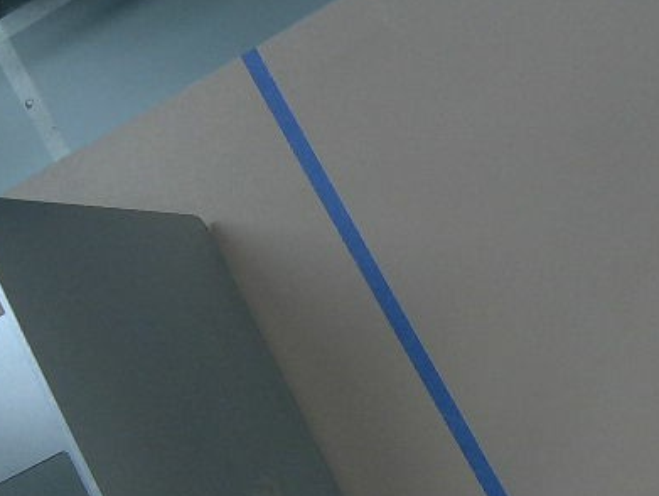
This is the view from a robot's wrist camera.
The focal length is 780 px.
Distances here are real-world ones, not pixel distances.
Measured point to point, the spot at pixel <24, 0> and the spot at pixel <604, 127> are 47.9 in apart.
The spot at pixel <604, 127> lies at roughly 17.4 in from the camera.
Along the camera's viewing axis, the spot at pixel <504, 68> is 17.7 in out.
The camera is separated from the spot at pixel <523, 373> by 17.4 in.
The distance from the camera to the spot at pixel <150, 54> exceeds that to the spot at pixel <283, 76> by 35.4 in.
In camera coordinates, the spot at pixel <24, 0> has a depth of 54.5 in.
